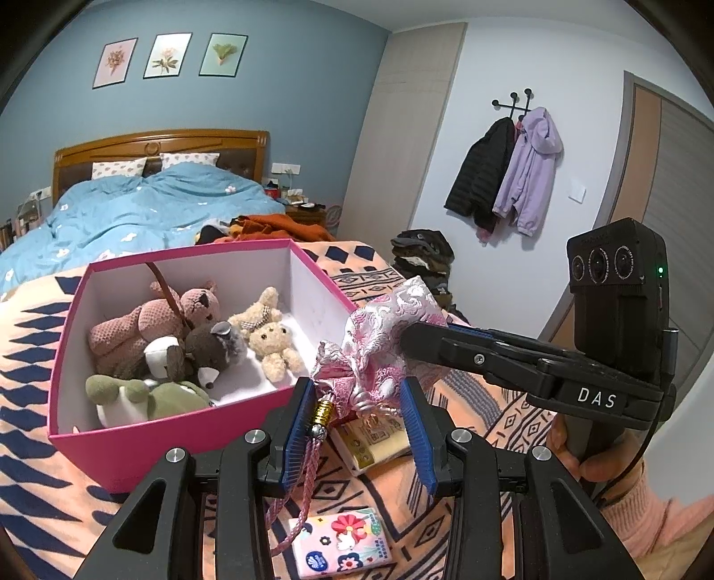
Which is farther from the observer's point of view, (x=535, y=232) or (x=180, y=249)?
(x=535, y=232)

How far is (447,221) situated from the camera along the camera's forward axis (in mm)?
1608

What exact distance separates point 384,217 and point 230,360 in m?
1.978

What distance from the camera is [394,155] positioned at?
5.983 feet

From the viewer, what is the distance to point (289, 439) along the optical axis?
8.0 cm

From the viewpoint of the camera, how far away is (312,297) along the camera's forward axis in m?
0.342

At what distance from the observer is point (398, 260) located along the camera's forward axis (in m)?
1.655

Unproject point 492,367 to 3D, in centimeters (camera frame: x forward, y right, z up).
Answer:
(10.5, 5.6, -2.2)

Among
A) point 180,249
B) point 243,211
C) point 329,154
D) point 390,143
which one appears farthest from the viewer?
point 329,154

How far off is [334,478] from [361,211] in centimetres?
226.3

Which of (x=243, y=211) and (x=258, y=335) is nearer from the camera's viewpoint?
(x=258, y=335)

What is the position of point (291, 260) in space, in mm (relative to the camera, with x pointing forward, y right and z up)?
(371, -94, 76)

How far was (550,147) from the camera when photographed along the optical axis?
2.934 feet

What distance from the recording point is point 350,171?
2.258 meters

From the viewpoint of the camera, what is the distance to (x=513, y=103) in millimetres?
1028

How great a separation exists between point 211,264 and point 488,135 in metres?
1.576

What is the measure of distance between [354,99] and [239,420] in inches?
100.07

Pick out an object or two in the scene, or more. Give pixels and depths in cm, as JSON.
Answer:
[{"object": "floral tissue pack", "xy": [341, 549], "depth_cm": 15.0}, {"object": "pink box", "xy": [147, 437], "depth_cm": 12.1}, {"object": "yellow packet", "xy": [375, 442], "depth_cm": 24.3}, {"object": "blue duvet", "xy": [134, 210], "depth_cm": 82.4}]
